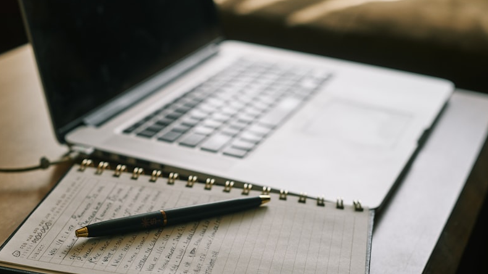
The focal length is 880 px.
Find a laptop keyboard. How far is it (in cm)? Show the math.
Position in the image: (233, 108)
Endpoints: (125, 132), (329, 75)
Size in pixels = √((329 - 125)² + (132 - 75)²) = 212 px
Real size ≈ 18.5 cm
Distance from the camera = focal length × real size / size in pixels = 880 × 18.5 / 212 = 76.8 cm
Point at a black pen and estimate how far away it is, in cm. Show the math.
Position in the image: (170, 217)
Endpoints: (75, 234), (270, 199)
Size in pixels = √((270 - 75)² + (234 - 199)²) = 198 px
Real size ≈ 13.0 cm
Distance from the camera = focal length × real size / size in pixels = 880 × 13.0 / 198 = 57.8 cm
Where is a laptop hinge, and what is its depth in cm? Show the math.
Position in the image: (149, 86)
Endpoints: (84, 124), (217, 45)
Size in pixels = √((217 - 84)² + (124 - 45)²) = 155 px
Real size ≈ 14.1 cm
Distance from the camera = focal length × real size / size in pixels = 880 × 14.1 / 155 = 80.1 cm
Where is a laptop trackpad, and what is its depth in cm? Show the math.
Position in the image: (359, 123)
Endpoints: (309, 121), (406, 127)
Size in pixels = √((406 - 309)² + (127 - 121)²) = 97 px
Real size ≈ 8.2 cm
Distance from the camera = focal length × real size / size in pixels = 880 × 8.2 / 97 = 74.4 cm
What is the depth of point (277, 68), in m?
0.861
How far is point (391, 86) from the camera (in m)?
0.816
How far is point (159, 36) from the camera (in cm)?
82.4
